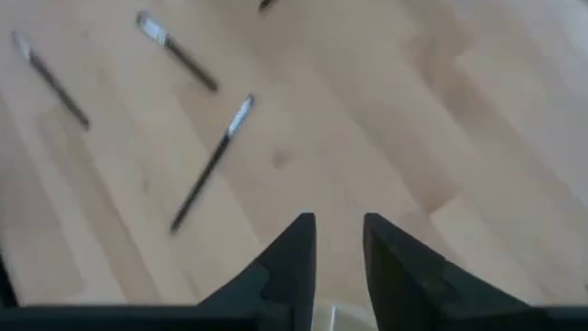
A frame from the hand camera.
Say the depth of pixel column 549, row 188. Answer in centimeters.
It's about 34.2 cm away.

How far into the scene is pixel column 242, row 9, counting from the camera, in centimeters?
Roughly 41.2 cm from the viewpoint.

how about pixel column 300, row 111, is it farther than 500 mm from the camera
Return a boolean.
False

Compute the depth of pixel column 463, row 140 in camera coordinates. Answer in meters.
The camera is 0.359 m from pixel column 463, row 140.

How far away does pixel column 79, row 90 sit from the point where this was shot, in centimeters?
Roughly 37.5 cm from the viewpoint.

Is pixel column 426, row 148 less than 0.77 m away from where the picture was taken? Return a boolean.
True

